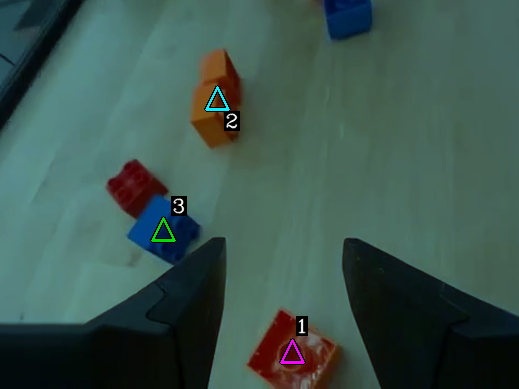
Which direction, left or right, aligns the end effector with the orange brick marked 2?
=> left
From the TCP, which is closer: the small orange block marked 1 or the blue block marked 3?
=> small orange block
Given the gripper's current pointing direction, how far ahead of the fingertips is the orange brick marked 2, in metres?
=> 0.156
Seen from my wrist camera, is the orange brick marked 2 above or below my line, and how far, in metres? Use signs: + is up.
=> +0.037
